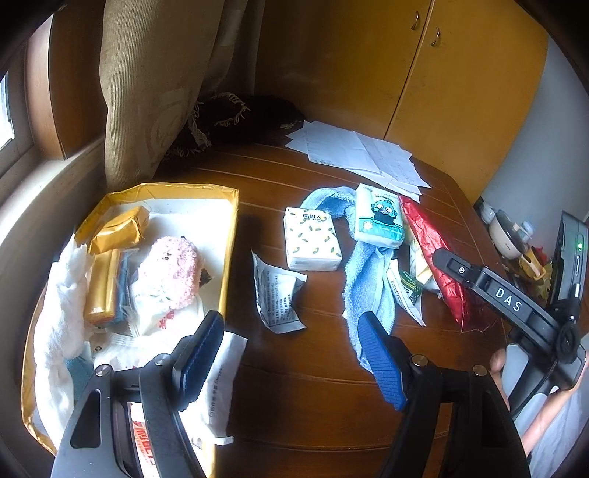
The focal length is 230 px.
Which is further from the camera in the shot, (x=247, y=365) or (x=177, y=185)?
(x=177, y=185)

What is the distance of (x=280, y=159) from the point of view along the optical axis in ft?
1.26

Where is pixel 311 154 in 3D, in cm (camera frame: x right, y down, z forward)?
(4.1, -19.8, 41.9)

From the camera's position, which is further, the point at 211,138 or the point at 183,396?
the point at 211,138

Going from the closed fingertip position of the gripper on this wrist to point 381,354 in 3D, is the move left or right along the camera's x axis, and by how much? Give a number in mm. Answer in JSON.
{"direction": "right", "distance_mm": 38}

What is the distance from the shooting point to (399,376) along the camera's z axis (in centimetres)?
6.6

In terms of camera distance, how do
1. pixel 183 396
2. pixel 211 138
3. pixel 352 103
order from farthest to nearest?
1. pixel 352 103
2. pixel 211 138
3. pixel 183 396

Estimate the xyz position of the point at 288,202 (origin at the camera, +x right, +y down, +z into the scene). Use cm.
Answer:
(-0.4, -7.1, 30.9)

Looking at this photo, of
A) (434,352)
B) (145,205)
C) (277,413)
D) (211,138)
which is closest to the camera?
(277,413)

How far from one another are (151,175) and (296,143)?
0.30 meters

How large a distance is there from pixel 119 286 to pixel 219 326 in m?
0.13

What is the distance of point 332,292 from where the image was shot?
230mm

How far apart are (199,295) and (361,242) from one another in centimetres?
17.9

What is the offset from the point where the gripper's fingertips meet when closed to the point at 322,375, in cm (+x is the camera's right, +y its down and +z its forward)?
(2.8, 7.1, 4.4)

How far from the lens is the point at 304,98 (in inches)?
20.33

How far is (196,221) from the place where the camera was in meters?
0.25

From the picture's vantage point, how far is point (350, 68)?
426mm

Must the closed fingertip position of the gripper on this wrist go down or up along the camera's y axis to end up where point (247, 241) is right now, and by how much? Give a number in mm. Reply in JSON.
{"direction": "up", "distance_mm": 48}

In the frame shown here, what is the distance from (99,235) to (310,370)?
0.25 meters

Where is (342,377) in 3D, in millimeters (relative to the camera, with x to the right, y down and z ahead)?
(46, 109, 176)

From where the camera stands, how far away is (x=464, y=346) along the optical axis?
0.695 feet

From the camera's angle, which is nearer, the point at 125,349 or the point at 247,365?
the point at 125,349

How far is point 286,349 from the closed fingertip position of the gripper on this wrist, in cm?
7.3

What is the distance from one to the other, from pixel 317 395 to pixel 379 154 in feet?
1.73

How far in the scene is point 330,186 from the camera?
0.35 m

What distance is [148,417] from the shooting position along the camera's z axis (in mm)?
43

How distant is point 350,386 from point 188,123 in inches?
17.77
